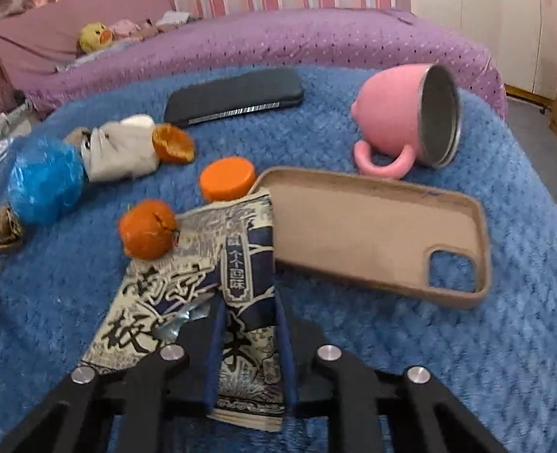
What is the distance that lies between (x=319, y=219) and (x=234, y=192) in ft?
0.194

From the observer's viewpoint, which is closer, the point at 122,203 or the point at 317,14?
the point at 122,203

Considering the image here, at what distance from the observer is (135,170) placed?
0.744ft

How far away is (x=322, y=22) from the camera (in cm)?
96.9

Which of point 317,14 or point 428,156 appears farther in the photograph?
point 317,14

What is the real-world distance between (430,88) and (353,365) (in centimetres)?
21.6

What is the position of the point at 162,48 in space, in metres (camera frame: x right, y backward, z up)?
(-0.463, -0.992, 0.737)

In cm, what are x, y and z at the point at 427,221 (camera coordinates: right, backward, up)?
(8.8, -16.0, 0.3)

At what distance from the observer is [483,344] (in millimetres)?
107

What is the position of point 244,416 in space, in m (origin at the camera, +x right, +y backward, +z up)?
(-0.011, -0.095, -0.072)

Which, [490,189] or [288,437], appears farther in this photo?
[490,189]

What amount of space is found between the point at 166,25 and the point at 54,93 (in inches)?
53.96

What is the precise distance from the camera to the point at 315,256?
0.508 feet

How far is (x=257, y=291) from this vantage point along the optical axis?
0.384 feet

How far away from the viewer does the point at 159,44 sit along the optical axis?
44.90 inches

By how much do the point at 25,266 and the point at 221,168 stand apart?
17.7 cm

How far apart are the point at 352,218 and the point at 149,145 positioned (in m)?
0.187

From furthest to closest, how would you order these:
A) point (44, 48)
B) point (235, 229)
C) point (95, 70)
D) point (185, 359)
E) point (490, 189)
point (44, 48), point (95, 70), point (490, 189), point (235, 229), point (185, 359)

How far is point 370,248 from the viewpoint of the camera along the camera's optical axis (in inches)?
6.06

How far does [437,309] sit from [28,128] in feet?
5.559

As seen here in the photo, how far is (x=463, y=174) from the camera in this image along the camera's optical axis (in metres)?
0.187

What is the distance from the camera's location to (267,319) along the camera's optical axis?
0.111m

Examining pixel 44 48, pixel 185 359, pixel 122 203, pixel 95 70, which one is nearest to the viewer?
pixel 185 359
